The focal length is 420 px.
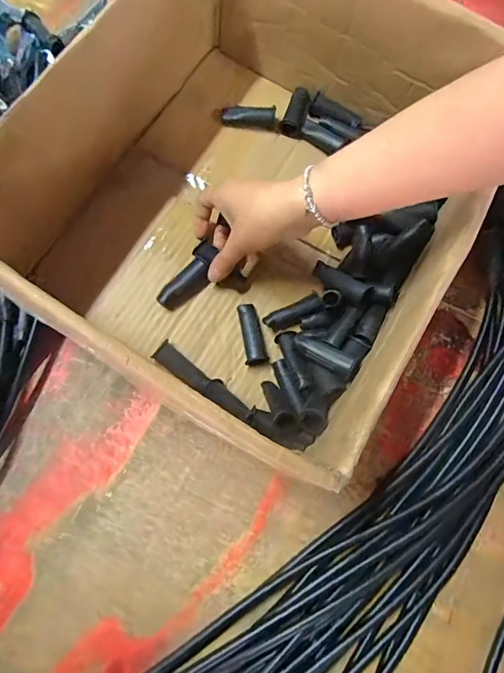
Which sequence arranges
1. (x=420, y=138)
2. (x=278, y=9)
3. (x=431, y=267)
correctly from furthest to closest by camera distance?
(x=278, y=9) > (x=431, y=267) > (x=420, y=138)

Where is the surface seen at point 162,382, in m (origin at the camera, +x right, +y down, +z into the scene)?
(-0.056, 0.028, 0.263)

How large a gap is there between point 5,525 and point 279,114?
0.521 metres

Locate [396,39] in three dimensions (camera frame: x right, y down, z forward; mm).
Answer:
(138, -284, 404)

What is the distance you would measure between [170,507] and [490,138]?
39.1cm

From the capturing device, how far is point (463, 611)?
0.389 metres

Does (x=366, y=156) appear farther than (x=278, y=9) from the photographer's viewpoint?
No

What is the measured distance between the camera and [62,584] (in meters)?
0.392

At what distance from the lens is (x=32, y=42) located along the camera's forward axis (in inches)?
21.38

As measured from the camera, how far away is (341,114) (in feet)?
1.605

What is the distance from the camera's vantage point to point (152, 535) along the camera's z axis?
1.322 ft

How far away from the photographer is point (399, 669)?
37.3 cm

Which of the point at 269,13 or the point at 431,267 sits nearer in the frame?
the point at 431,267

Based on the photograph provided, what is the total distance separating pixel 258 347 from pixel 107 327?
0.497ft

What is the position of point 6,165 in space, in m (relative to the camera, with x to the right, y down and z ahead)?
(-0.182, -0.126, 0.312)

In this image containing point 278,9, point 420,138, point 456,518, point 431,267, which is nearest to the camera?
point 420,138

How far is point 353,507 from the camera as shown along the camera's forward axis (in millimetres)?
406

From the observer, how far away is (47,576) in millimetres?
393

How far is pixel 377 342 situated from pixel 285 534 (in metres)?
0.202

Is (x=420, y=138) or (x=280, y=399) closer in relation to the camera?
(x=420, y=138)

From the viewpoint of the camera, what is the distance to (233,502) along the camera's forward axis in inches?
16.21

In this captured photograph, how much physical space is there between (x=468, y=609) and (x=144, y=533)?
0.308m

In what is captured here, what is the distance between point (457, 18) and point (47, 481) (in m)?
0.564
